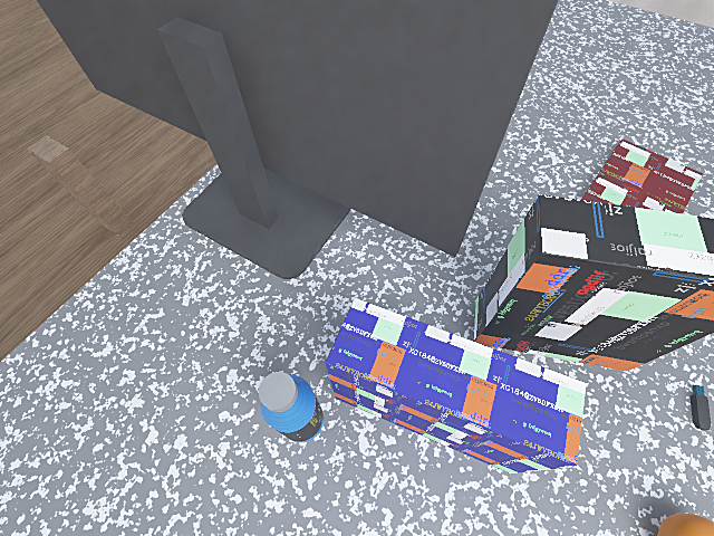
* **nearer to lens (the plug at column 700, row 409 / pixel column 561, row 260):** Pixel column 561, row 260.
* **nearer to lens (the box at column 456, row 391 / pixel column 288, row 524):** The box at column 456, row 391.
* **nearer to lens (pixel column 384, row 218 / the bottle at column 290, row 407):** The bottle at column 290, row 407.
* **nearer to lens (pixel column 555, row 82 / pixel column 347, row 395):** Pixel column 347, row 395.
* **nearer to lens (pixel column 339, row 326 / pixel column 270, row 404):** Pixel column 270, row 404.
